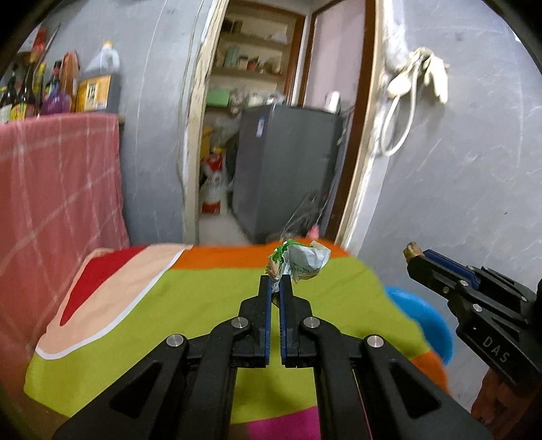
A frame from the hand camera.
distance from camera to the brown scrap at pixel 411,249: 13.3 cm
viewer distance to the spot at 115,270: 24.0 cm
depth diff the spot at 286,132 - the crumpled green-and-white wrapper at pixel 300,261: 88.5 cm
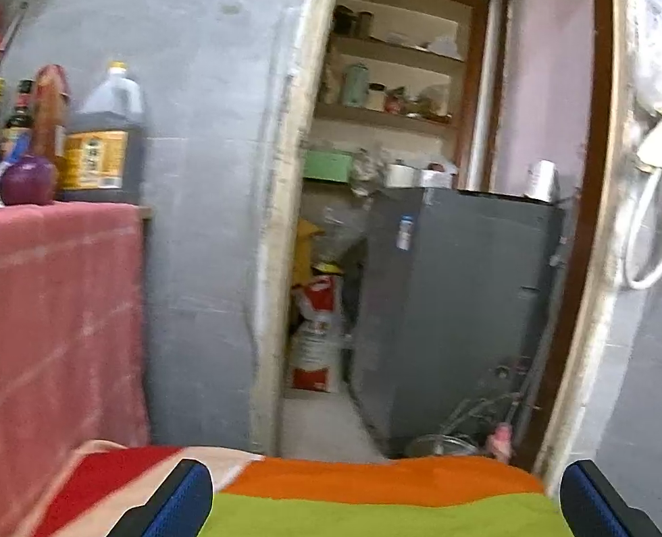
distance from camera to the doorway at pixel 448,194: 109.1 cm
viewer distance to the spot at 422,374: 115.9 cm
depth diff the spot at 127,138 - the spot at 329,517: 28.2 cm
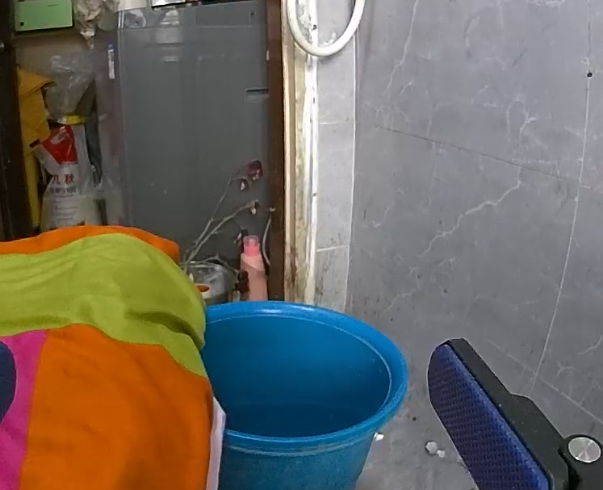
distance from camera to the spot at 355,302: 121.0 cm
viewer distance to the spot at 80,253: 47.0 cm
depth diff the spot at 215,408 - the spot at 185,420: 5.4 cm
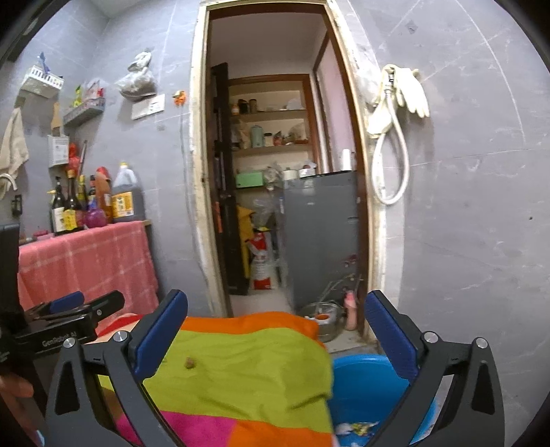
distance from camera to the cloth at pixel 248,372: 25.8 cm
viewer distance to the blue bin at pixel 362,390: 35.5 cm
